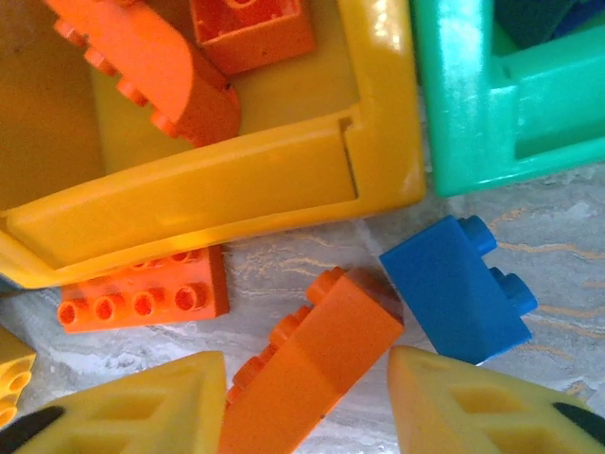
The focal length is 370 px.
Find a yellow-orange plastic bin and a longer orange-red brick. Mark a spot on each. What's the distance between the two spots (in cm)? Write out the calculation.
Yellow-orange plastic bin: pixel (189, 202), depth ≈ 9.1 cm
Longer orange-red brick: pixel (312, 363), depth ≈ 9.0 cm
Gap in the image plane ≈ 5.0 cm
Depth gap = 9.1 − 9.0 = 0.1 cm
Total distance = √(gap in the image plane² + depth gap²) = √(5.0² + 0.1²) = 5.0 cm
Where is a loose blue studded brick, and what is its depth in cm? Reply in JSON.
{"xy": [458, 288], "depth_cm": 8.5}
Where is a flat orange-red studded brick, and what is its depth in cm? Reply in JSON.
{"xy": [142, 295], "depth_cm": 12.4}
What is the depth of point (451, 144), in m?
0.072
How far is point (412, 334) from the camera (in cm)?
11.3
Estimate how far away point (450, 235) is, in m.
0.087
